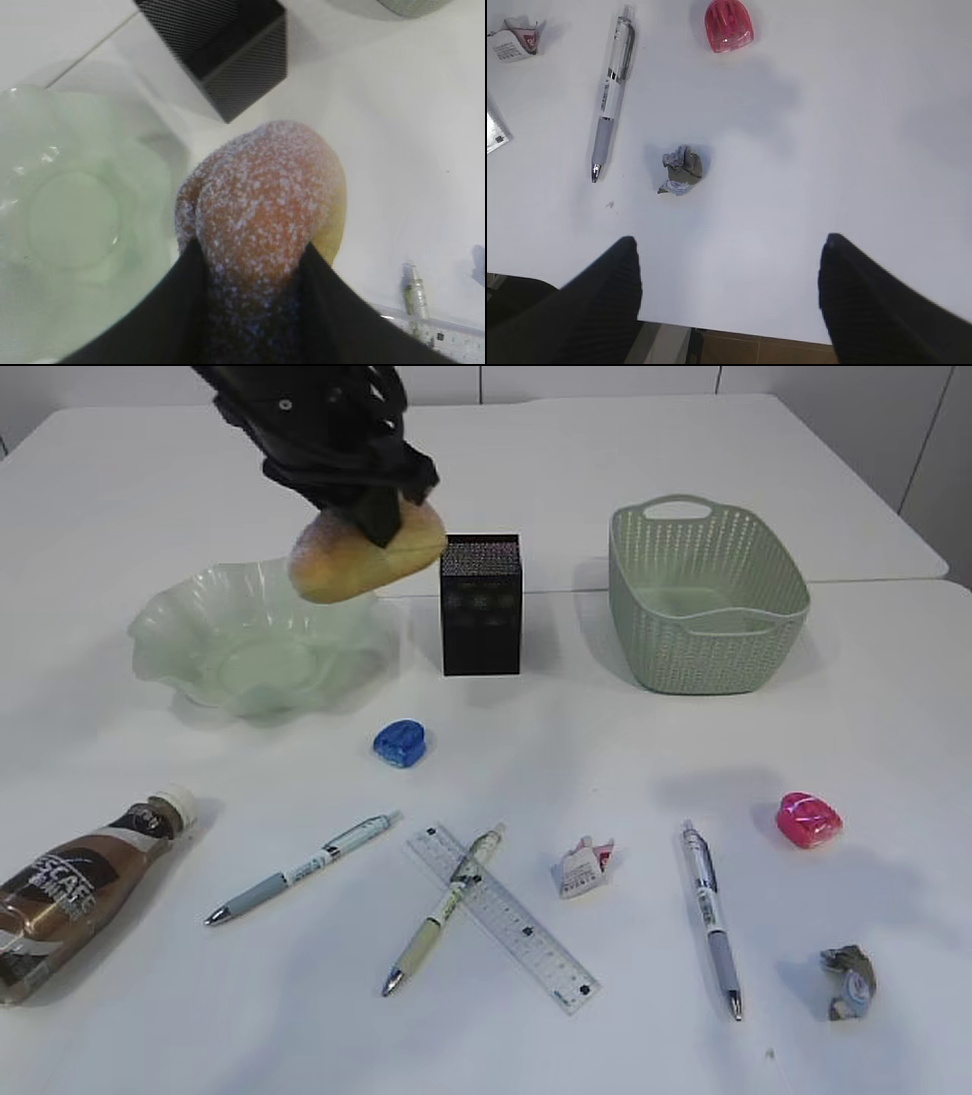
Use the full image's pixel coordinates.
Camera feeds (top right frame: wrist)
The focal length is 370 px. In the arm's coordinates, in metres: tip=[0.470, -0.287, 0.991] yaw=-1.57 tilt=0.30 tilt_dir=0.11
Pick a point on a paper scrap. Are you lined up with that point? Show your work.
Paper scrap: at (682, 169)
Where the gripper would land: (729, 166)
Error right in the picture ≈ -0.038 m
Error up in the picture ≈ -0.001 m
Picture right, in the arm's axes = (cos(yaw), sin(yaw)) = (cos(-1.57), sin(-1.57)) = (0.001, -1.000)
Picture up, in the arm's axes = (-sin(yaw), cos(yaw)) = (1.000, 0.001)
Move = error right × picture right + error up × picture up = -0.038 × (0.001, -1.000) + (-0.001) × (1.000, 0.001) = (-0.001, 0.038) m
Goal = tip + move = (0.470, -0.287) + (-0.001, 0.038) = (0.469, -0.249) m
Length of the move = √((-0.001)² + 0.038²) = 0.038 m
Lined up (within 0.02 m)? 0.038 ≥ 0.02, so no
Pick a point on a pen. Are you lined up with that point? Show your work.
Pen: at (611, 98)
Where the gripper would land: (729, 166)
Error right in the picture ≈ -0.099 m
Error up in the picture ≈ 0.056 m
Picture right, in the arm's axes = (cos(yaw), sin(yaw)) = (cos(-1.57), sin(-1.57)) = (0.001, -1.000)
Picture up, in the arm's axes = (-sin(yaw), cos(yaw)) = (1.000, 0.001)
Move = error right × picture right + error up × picture up = -0.099 × (0.001, -1.000) + 0.056 × (1.000, 0.001) = (0.056, 0.099) m
Goal = tip + move = (0.470, -0.287) + (0.056, 0.099) = (0.526, -0.188) m
Length of the move = √(0.056² + 0.099²) = 0.114 m
Lined up (within 0.02 m)? 0.114 ≥ 0.02, so no
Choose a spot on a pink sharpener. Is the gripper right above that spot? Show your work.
Pink sharpener: at (729, 24)
Where the gripper would land: (729, 166)
Error right in the picture ≈ -0.001 m
Error up in the picture ≈ 0.116 m
Picture right, in the arm's axes = (cos(yaw), sin(yaw)) = (cos(-1.57), sin(-1.57)) = (0.001, -1.000)
Picture up, in the arm's axes = (-sin(yaw), cos(yaw)) = (1.000, 0.001)
Move = error right × picture right + error up × picture up = -0.001 × (0.001, -1.000) + 0.116 × (1.000, 0.001) = (0.116, 0.001) m
Goal = tip + move = (0.470, -0.287) + (0.116, 0.001) = (0.586, -0.286) m
Length of the move = √(0.116² + 0.001²) = 0.116 m
Lined up (within 0.02 m)? 0.116 ≥ 0.02, so no
